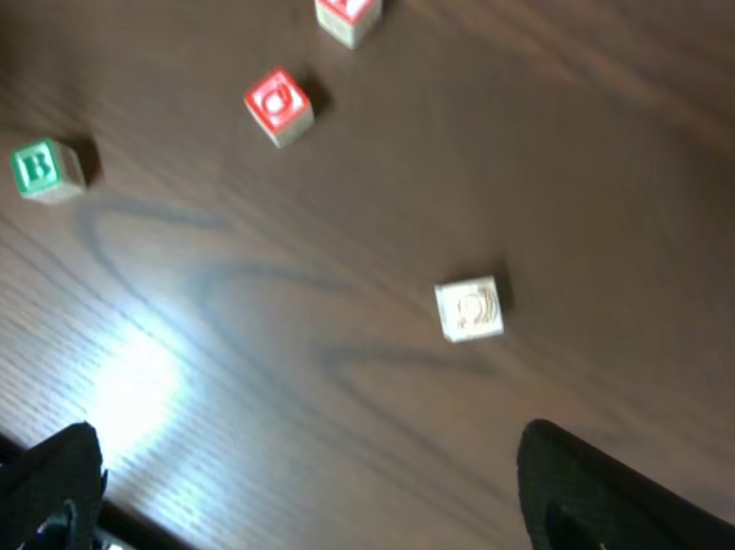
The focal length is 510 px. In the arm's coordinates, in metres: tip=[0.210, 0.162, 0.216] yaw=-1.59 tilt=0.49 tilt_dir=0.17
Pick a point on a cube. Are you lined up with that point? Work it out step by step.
Cube: pixel (278, 103)
Spot straight below the gripper: (339, 349)
Gap right in the image ≈ -0.036 m
Gap up in the image ≈ 0.148 m
Image right, in the arm's axes = (cos(yaw), sin(yaw)) = (cos(-1.59), sin(-1.59)) = (-0.019, -1.000)
Image up, in the arm's axes = (-sin(yaw), cos(yaw)) = (1.000, -0.019)
Move = gap right · image right + gap up · image up = -0.036 · (-0.019, -1.000) + 0.148 · (1.000, -0.019) = (0.149, 0.033) m
New position = tip + move = (0.210, 0.162) + (0.149, 0.033) = (0.359, 0.195) m
Distance to move = √(0.149² + 0.033²) = 0.153 m
Lined up (within 0.02 m)? 0.153 ≥ 0.02, so no
